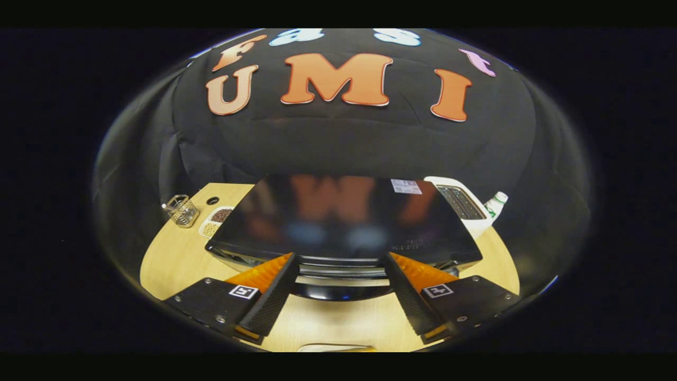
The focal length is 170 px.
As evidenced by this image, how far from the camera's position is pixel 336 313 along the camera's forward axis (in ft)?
0.858

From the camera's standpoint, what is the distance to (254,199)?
24.4 centimetres

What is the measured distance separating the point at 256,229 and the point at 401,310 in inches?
12.64

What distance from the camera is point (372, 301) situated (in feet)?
0.940

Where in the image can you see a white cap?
(501, 197)

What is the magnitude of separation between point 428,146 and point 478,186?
1.245 ft

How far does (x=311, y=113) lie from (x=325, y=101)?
0.229 feet

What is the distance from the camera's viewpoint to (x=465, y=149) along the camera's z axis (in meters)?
0.554

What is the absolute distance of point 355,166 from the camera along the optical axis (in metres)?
0.665

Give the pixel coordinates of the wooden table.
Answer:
(174, 259)

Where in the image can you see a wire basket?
[183,210]

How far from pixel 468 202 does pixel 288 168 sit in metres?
0.669

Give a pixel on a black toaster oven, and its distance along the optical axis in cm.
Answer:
(344, 217), 22.4 cm

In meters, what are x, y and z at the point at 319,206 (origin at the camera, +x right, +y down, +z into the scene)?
(-0.032, 0.013, 0.241)

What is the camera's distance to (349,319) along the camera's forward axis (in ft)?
0.813

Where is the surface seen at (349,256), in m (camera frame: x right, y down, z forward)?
(0.007, 0.070, 0.171)

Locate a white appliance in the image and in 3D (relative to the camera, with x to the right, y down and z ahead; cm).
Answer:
[463, 203], at (31.1, 1.8, 36.7)

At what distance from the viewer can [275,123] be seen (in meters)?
0.555

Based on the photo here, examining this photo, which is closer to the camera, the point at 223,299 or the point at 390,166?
the point at 223,299

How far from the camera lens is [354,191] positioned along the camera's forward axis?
0.281m

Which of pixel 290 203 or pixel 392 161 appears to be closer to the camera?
pixel 290 203

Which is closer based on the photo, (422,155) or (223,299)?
(223,299)

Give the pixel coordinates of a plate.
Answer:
(336, 347)
